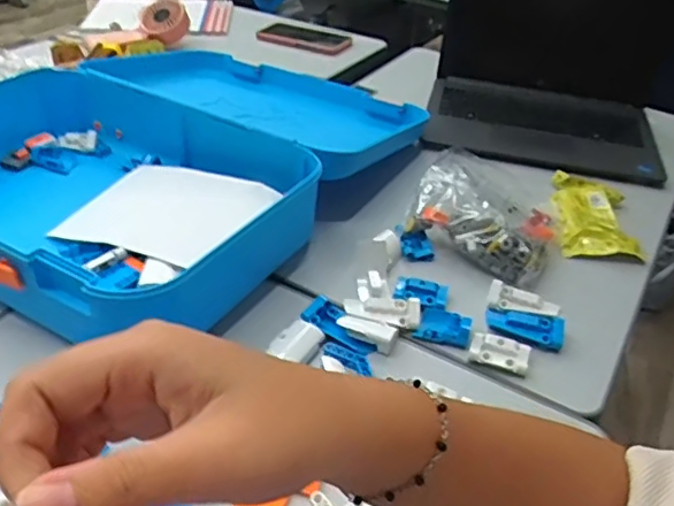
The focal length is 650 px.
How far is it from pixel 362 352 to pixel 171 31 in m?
0.747

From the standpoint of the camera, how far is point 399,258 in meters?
0.662

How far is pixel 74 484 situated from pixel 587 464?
0.249 m

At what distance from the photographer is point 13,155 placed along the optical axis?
0.749 m

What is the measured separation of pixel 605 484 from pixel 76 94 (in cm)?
69.9

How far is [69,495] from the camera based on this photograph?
172 millimetres

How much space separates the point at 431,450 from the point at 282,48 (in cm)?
95.1

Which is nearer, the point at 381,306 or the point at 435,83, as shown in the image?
the point at 381,306

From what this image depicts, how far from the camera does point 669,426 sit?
4.396 feet

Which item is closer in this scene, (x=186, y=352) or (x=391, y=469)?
(x=186, y=352)

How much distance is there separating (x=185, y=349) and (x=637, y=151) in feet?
2.681

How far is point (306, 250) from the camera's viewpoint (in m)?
0.670

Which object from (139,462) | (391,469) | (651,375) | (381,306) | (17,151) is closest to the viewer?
(139,462)

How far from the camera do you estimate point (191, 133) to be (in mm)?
725

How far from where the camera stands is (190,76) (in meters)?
0.890

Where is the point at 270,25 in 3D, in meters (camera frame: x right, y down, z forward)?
(-0.115, -0.394, 1.125)

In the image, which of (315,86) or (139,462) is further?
(315,86)

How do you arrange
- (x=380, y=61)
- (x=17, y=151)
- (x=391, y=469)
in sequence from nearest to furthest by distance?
(x=391, y=469)
(x=17, y=151)
(x=380, y=61)

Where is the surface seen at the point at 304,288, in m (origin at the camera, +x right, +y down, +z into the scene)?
(-0.032, 0.034, 0.633)

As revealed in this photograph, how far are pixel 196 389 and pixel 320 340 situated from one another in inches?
14.22

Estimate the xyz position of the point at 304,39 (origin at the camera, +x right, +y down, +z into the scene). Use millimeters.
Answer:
(-56, -363, 1106)

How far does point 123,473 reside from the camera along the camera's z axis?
0.175 meters

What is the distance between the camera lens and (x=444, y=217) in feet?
2.162
